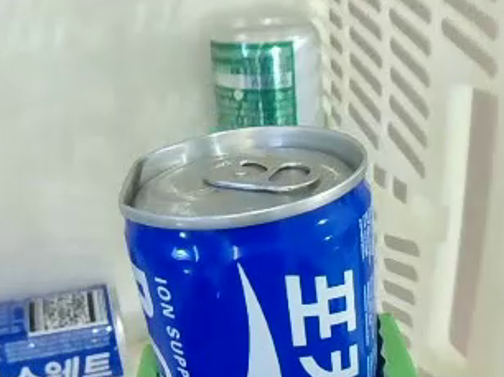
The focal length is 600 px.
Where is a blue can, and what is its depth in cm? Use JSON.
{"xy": [261, 307], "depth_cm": 10.6}
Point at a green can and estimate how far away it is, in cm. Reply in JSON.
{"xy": [267, 76], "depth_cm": 26.3}
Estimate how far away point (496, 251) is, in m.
0.180
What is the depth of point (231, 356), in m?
0.111
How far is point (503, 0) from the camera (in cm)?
15.0
